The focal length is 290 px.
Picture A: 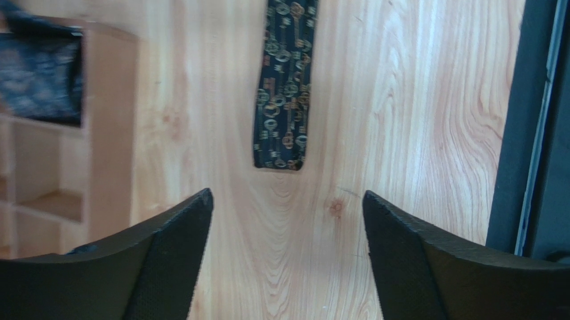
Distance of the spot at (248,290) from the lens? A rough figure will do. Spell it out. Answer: Twenty-eight centimetres
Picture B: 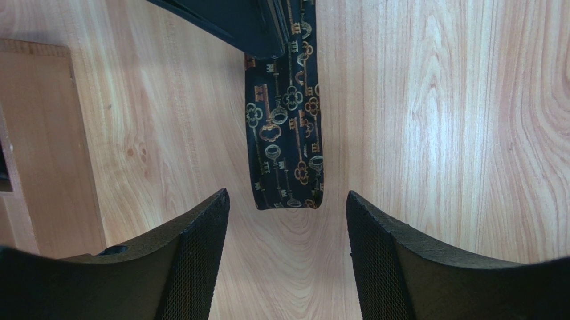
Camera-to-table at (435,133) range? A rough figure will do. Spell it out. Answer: Sixteen centimetres
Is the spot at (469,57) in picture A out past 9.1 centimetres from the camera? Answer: Yep
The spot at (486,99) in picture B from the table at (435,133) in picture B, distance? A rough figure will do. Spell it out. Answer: Three centimetres
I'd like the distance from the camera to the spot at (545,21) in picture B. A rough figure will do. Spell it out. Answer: Fourteen centimetres
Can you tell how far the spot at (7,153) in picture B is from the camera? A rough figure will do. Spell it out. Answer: Sixteen centimetres
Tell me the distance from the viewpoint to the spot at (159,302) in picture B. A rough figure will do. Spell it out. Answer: Seven centimetres
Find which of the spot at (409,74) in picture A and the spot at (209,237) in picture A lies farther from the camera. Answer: The spot at (209,237) in picture A
